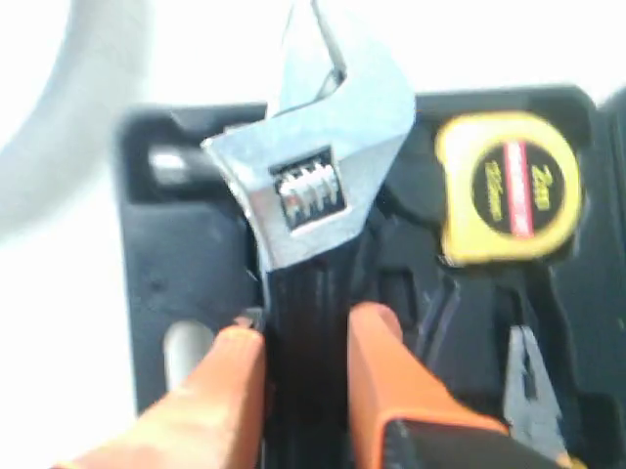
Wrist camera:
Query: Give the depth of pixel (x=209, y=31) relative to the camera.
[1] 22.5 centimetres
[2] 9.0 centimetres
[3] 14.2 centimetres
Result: 1
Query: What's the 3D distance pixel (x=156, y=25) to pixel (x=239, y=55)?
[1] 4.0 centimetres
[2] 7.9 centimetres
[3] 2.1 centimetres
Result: 1
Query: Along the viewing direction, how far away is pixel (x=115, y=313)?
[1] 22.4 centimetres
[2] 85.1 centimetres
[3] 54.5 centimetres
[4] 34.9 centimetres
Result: 1
